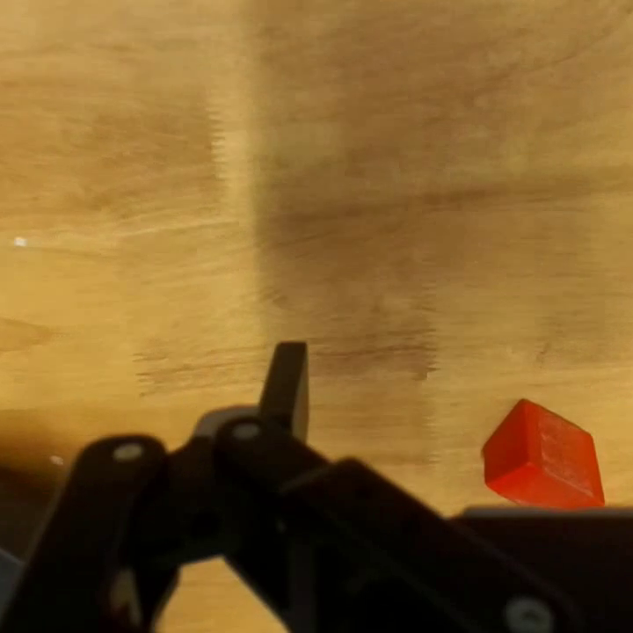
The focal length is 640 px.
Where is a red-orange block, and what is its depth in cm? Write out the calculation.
Position in the image: (539, 449)
Edges: (491, 436), (602, 491)
Apparent size = sqrt((602 - 491)**2 + (491 - 436)**2) = 124 px
Actual size ~ 5.2 cm
Depth = focal length * actual size / apparent size = 640 * 5.2 / 124 = 26.8 cm
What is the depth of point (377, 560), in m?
0.079
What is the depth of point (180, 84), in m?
0.252
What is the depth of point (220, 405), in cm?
29.5
